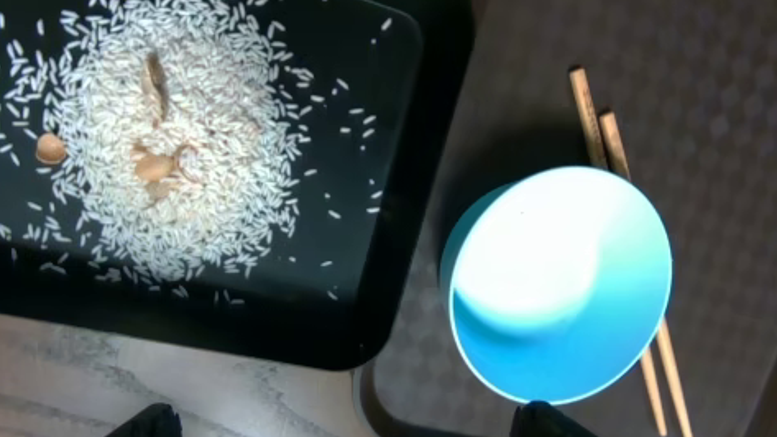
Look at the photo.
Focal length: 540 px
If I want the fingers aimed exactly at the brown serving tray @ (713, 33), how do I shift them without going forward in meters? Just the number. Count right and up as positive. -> (0.21, 0.05)
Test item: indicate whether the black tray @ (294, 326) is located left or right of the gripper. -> left
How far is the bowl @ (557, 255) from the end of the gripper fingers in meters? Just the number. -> 0.24
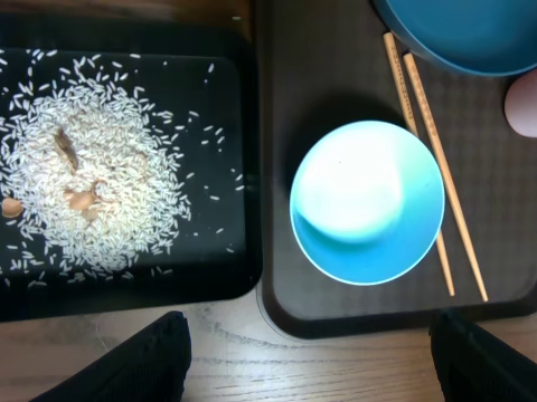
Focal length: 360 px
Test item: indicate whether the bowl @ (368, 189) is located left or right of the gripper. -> right
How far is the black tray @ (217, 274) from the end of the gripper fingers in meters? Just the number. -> 0.21
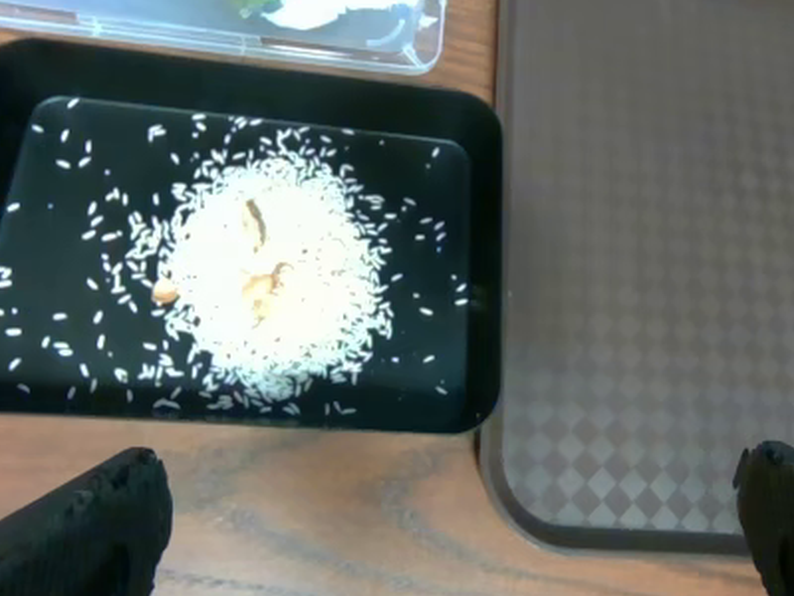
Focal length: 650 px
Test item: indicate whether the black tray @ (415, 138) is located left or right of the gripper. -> left
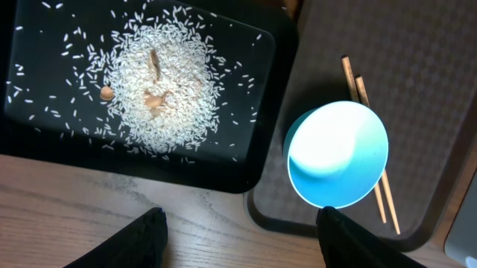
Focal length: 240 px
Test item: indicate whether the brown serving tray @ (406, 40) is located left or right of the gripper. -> right
